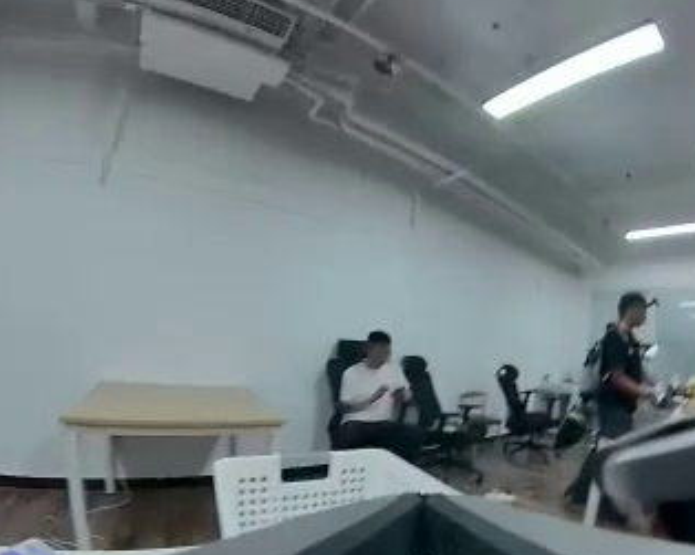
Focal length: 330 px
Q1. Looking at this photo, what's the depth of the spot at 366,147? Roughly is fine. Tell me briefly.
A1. The z-distance from the camera to the spot at 366,147 is 325 cm.

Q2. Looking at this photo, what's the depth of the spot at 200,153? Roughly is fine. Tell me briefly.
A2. The z-distance from the camera to the spot at 200,153 is 250 cm.

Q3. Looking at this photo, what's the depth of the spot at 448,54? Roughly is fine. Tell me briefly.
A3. The z-distance from the camera to the spot at 448,54 is 267 cm.

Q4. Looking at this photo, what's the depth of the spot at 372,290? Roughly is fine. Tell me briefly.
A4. The z-distance from the camera to the spot at 372,290 is 307 cm.

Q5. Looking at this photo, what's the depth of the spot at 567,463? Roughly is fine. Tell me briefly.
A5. The z-distance from the camera to the spot at 567,463 is 285 cm.

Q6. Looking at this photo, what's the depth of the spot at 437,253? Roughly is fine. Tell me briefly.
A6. The z-distance from the camera to the spot at 437,253 is 352 cm.

